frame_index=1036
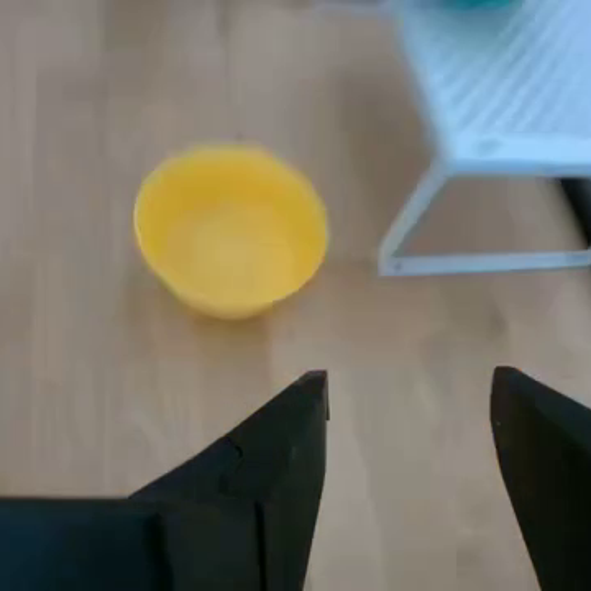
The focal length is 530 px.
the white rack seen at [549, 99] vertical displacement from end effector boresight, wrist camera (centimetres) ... 5.7 up
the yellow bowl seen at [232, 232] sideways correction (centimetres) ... 9.7 to the left
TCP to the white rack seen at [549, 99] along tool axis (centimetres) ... 25.7
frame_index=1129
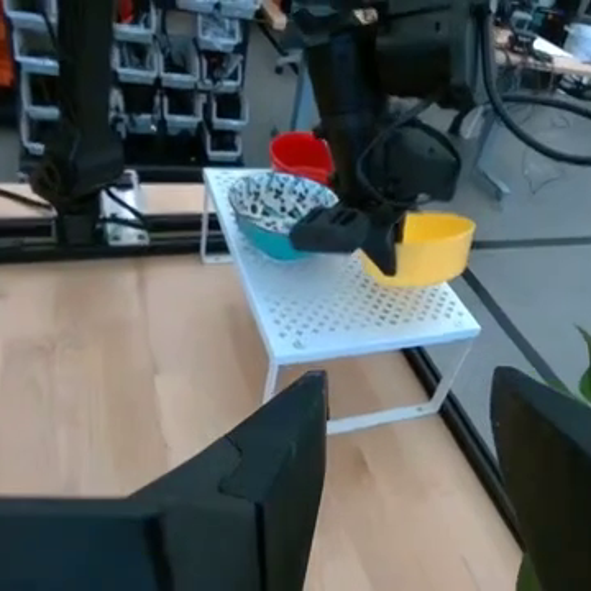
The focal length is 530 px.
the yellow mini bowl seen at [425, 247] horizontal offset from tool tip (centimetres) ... 5.4 to the right
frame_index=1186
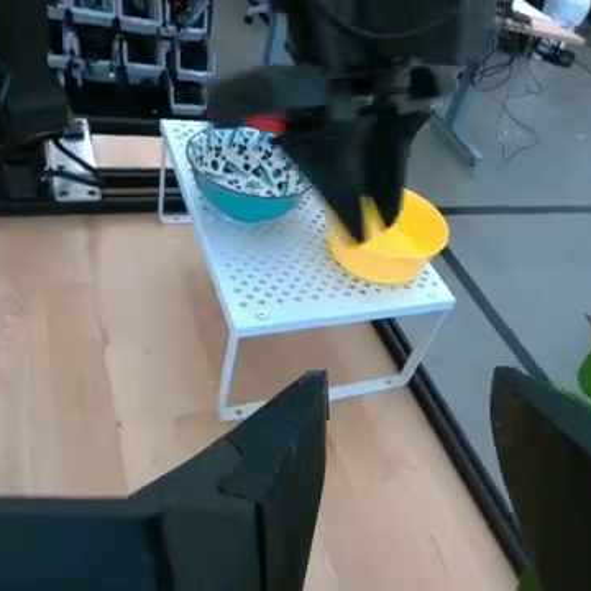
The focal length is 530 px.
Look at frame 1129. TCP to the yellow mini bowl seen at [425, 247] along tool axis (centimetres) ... 37.4
